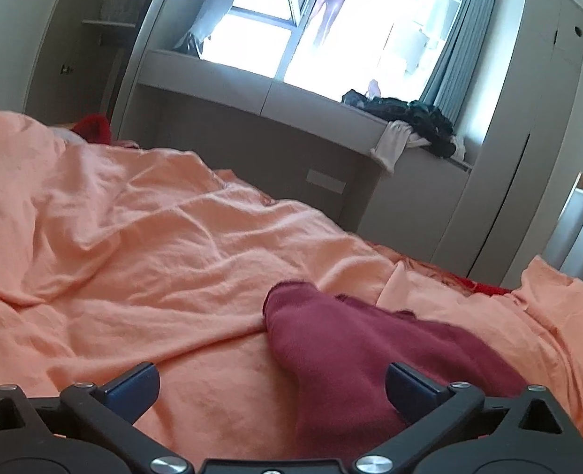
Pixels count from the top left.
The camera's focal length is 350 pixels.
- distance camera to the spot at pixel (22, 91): 1320 millimetres
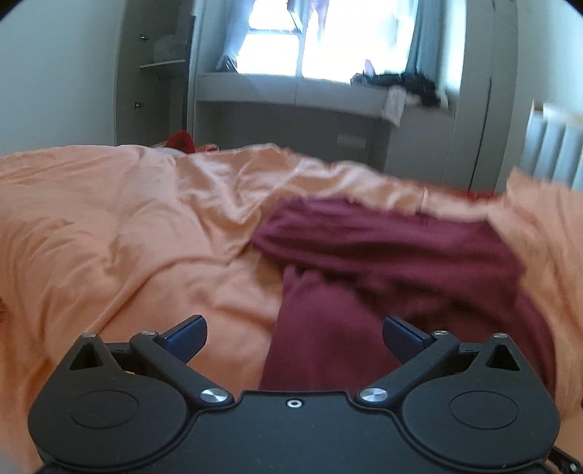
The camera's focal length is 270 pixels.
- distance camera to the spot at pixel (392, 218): 522 millimetres
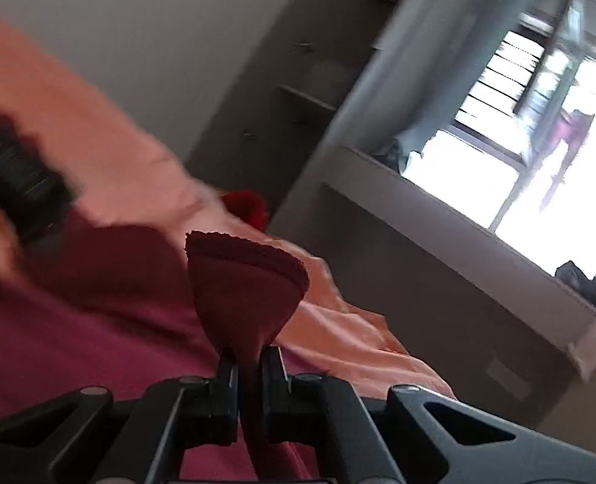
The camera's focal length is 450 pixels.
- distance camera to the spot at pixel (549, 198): 2378 millimetres
